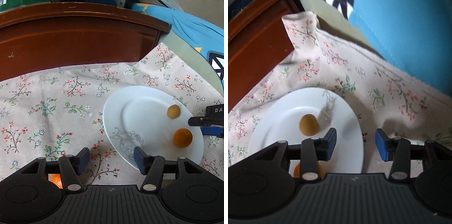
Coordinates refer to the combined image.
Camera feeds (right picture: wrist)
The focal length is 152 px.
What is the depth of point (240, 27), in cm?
19.9
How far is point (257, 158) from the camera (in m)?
0.07
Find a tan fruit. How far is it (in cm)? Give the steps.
Pixel: (308, 125)
Edge pixels: (303, 115), (313, 135)
Size in the image = sqrt((313 - 303)**2 + (135 - 115)**2) = 22 px
Physical size ~ 3.0 cm
Distance = focal length * physical size / size in the image = 152 * 3.0 / 22 = 20.7 cm
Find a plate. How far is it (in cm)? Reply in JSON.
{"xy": [275, 122], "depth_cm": 22.7}
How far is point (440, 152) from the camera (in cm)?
7.4
